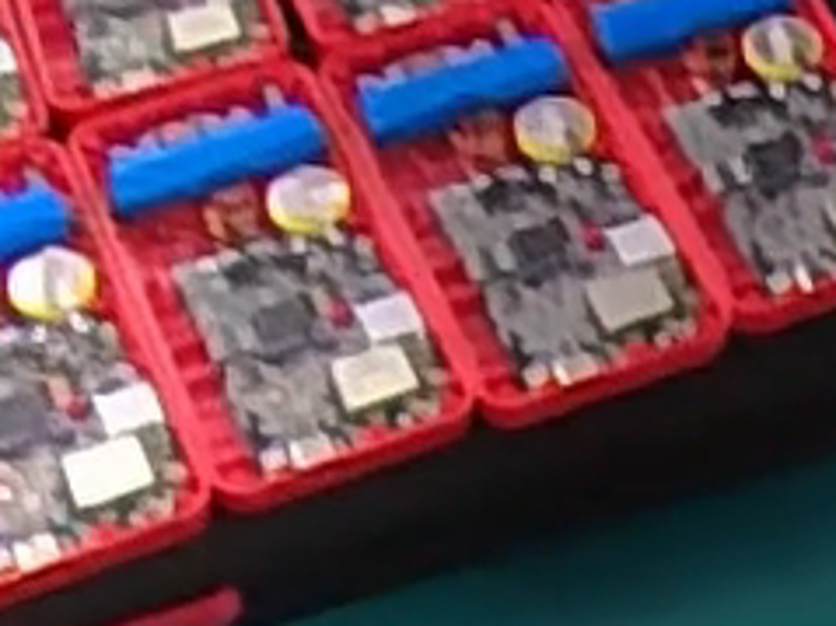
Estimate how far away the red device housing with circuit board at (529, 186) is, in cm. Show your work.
Edge pixels: (440, 23), (616, 397)
True span ≈ 9.8 cm
Span in the image = √((616 − 440)² + (397 − 23)²) = 413 px
Focal length ≈ 2320 px
Distance = focal length × true span ÷ span in the image = 2320 × 9.8 ÷ 413 = 55.1 cm
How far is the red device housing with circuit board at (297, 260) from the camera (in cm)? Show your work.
Edge pixels: (213, 83), (365, 472)
True span ≈ 9.7 cm
Span in the image = √((365 − 213)² + (472 − 83)²) = 418 px
Distance = focal length × true span ÷ span in the image = 2320 × 9.7 ÷ 418 = 53.8 cm
